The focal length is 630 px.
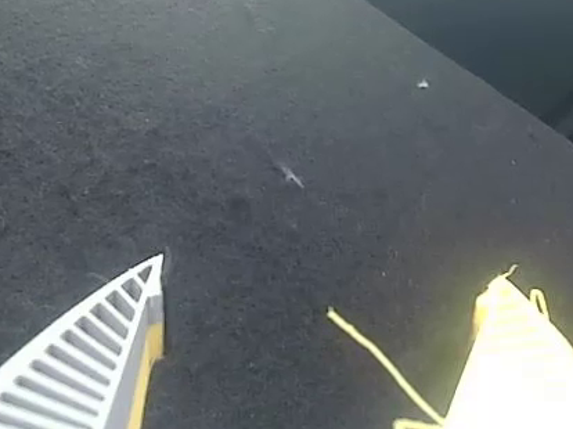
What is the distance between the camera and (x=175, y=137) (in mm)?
283

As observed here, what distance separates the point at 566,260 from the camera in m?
0.342

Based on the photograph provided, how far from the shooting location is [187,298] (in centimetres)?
23.3

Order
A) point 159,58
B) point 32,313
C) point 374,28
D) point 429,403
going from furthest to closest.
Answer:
point 374,28
point 159,58
point 429,403
point 32,313

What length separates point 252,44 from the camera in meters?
0.356

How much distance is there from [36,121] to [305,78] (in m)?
0.156

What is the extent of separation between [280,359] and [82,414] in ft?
0.489

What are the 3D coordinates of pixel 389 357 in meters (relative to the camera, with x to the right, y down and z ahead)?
(0.040, 0.056, 0.255)

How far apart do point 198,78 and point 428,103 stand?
0.493 ft

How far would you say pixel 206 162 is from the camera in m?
0.281

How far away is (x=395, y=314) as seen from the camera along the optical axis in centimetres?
27.0

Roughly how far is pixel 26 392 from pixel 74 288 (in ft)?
0.430

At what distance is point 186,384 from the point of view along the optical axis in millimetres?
213

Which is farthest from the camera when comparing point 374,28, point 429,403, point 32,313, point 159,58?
point 374,28

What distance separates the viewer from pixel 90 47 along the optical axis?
0.984ft

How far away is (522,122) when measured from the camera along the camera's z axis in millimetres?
419

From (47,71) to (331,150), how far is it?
143 millimetres

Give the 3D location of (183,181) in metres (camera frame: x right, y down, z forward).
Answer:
(-0.045, -0.014, 0.269)

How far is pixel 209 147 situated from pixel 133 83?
0.050 m

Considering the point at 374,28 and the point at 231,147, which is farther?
the point at 374,28

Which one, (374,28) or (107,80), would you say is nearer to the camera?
(107,80)

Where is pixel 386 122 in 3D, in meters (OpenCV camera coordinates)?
(0.057, -0.052, 0.358)
